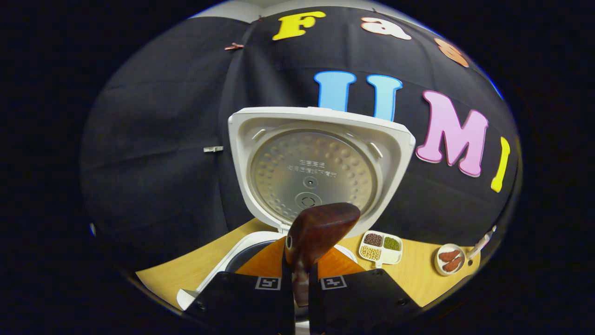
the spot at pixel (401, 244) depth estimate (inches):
15
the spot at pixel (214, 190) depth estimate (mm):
801
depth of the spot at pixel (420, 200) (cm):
45
